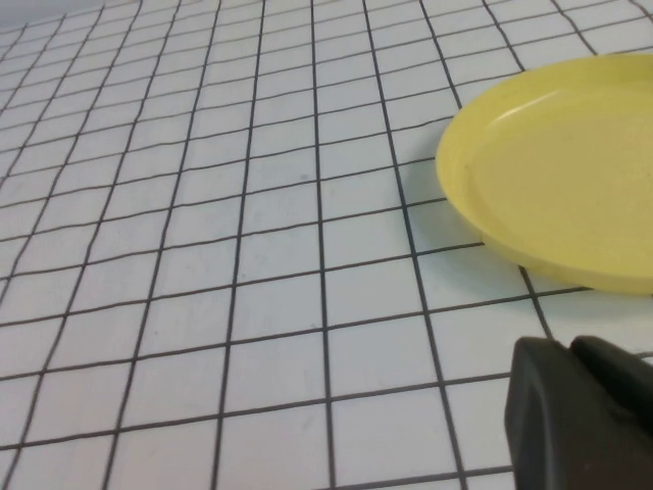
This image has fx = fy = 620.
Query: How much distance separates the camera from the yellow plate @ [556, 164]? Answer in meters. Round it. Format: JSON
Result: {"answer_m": 0.34}
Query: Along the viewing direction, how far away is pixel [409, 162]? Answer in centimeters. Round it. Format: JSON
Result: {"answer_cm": 38}
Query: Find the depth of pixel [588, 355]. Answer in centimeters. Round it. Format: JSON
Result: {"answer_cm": 10}
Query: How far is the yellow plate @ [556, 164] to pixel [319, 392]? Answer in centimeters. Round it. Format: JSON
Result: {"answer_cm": 18}
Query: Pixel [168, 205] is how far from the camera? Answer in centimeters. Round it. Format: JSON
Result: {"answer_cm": 40}
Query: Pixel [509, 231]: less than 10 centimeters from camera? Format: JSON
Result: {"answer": false}
